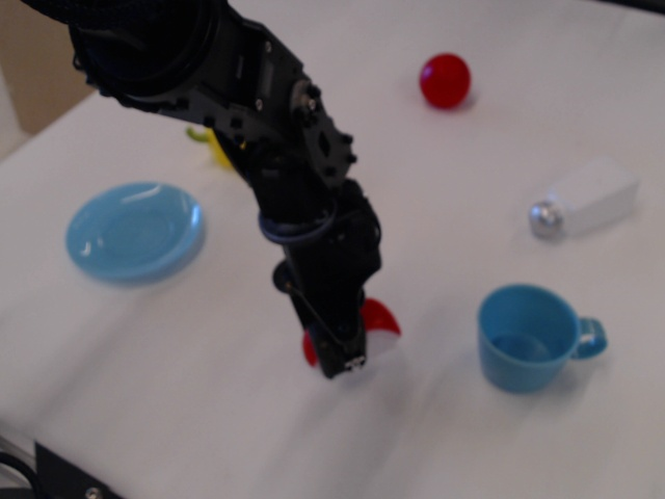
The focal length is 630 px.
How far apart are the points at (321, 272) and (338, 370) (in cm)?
7.4
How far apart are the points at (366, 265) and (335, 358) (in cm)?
6.2
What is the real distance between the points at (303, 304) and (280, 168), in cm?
12.5
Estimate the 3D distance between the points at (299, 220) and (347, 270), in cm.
4.8
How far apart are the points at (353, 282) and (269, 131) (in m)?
0.119
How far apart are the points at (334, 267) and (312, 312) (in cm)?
7.4
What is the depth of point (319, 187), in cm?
29.7
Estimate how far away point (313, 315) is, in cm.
39.8
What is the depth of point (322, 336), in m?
0.332
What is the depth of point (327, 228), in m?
0.305
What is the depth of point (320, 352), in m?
0.342
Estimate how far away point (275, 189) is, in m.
0.291
